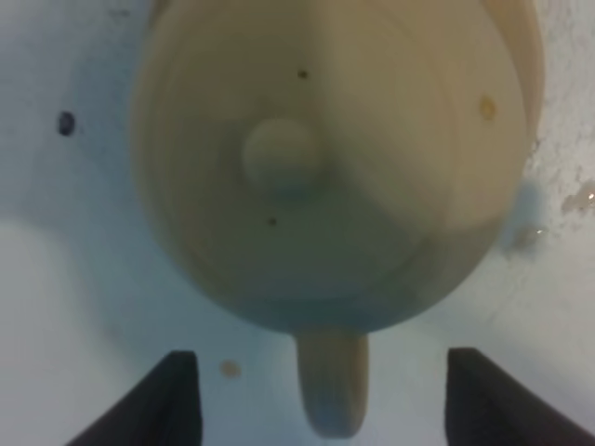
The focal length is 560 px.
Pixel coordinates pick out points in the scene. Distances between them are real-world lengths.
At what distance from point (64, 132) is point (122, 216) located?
32mm

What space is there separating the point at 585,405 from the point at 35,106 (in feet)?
0.65

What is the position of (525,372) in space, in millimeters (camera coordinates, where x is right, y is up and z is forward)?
(72, -48, 180)

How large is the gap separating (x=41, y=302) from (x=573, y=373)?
0.598 feet

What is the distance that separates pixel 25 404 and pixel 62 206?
88mm

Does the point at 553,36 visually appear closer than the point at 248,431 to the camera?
Yes

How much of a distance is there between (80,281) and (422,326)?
119 millimetres

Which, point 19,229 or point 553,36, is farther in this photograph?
point 19,229

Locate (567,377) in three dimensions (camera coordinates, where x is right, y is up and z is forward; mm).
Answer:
(84, -49, 178)

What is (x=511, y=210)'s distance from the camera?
16.4 centimetres

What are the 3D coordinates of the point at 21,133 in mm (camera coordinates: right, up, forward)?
(-90, 29, 188)

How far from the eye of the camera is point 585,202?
16.0 cm

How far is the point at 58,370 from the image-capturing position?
21.7 centimetres

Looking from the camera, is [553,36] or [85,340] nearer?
[553,36]

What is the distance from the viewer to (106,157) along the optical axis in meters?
0.18

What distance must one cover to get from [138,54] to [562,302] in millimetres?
147

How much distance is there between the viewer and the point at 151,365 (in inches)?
8.16

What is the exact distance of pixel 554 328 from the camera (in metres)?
0.17

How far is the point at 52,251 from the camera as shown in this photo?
0.657ft

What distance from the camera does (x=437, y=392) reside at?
18.8cm

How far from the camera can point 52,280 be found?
0.669 ft
